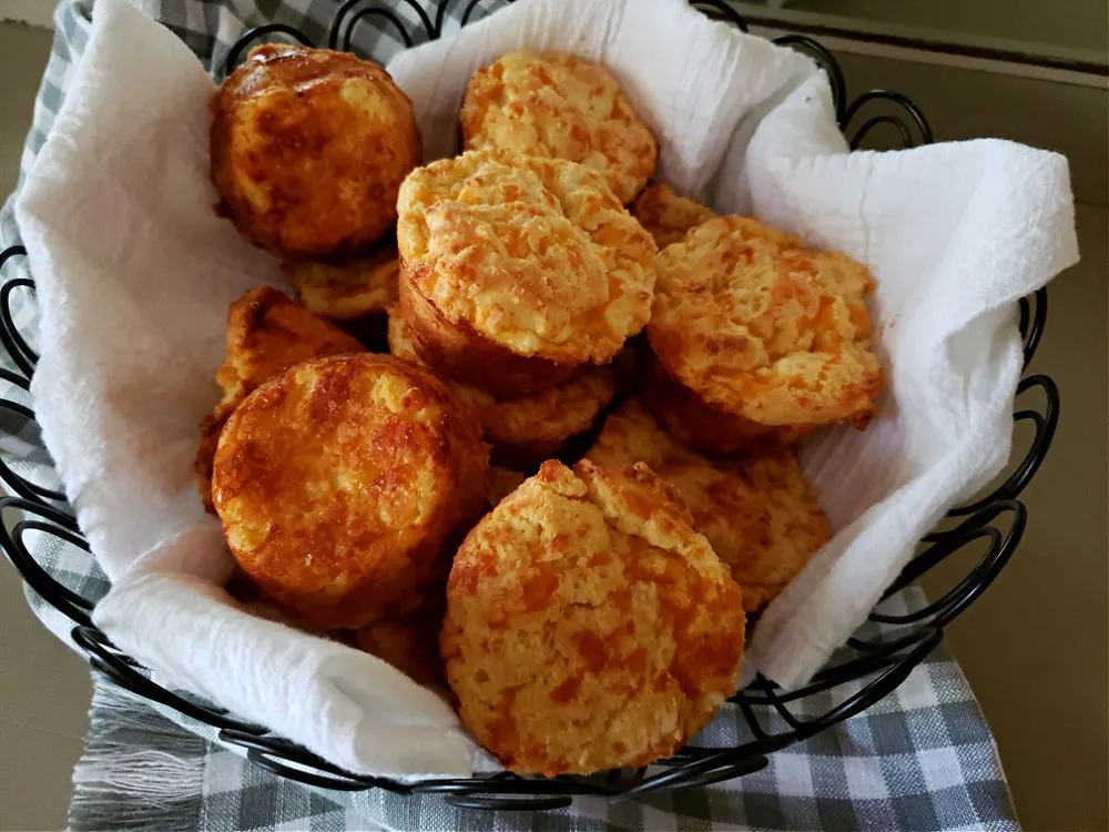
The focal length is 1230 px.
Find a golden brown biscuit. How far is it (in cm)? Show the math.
Pixel: (589, 622)
Opposite edges: (558, 773), (622, 469)
Size in the image = √((622 − 558)² + (773 − 469)²) = 311 px
Actual size ≈ 7.3 cm
Distance from the camera = focal length × actual size ÷ size in the image = 1230 × 7.3 ÷ 311 = 28.9 cm
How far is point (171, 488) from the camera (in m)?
0.325
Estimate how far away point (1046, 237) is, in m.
0.307
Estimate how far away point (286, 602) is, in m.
0.300
